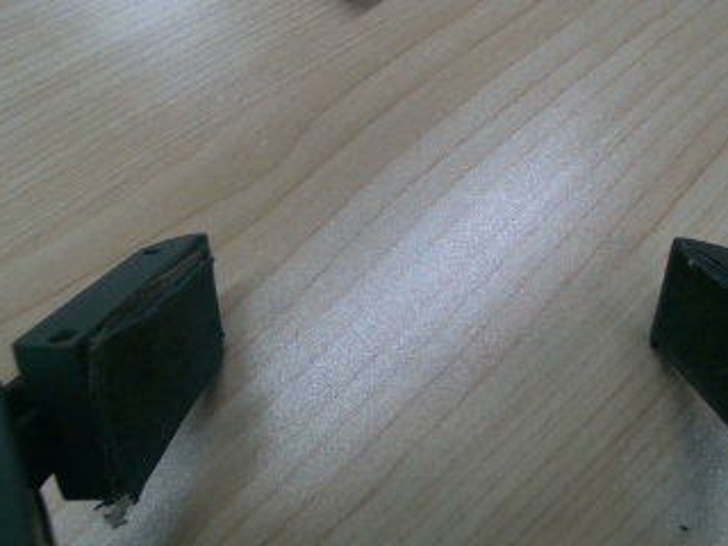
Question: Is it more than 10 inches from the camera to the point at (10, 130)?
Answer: Nope

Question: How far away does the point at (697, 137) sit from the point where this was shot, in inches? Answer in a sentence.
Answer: The distance between the lens and the point at (697, 137) is 4.6 inches.

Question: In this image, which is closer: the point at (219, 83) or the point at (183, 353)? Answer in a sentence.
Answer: From the camera's viewpoint, the closer of the point at (219, 83) and the point at (183, 353) is the point at (183, 353).

